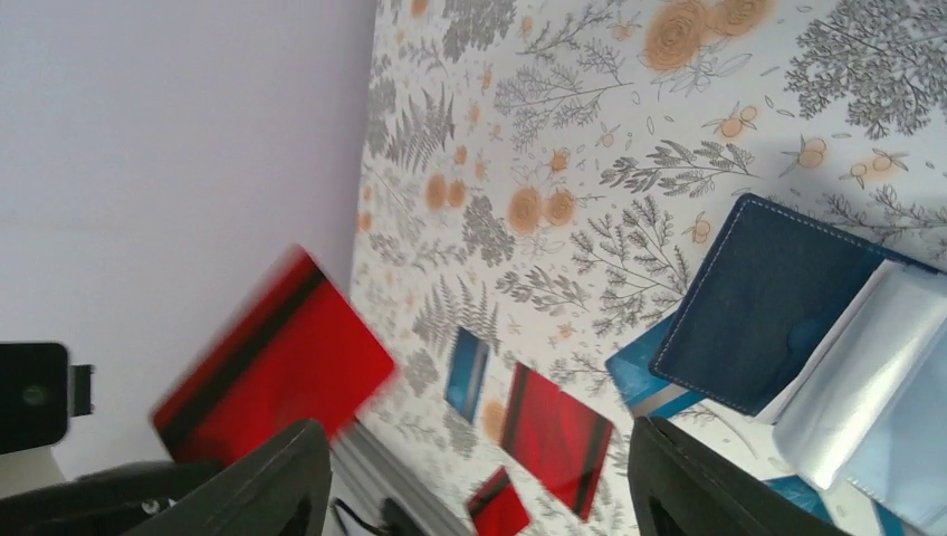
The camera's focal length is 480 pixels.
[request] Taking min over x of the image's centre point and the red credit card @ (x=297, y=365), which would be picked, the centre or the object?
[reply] the object
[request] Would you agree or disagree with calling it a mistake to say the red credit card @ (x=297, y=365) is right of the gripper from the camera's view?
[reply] agree
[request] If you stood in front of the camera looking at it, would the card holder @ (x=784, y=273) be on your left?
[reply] yes
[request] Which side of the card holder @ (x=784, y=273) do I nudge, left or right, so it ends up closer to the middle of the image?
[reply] right
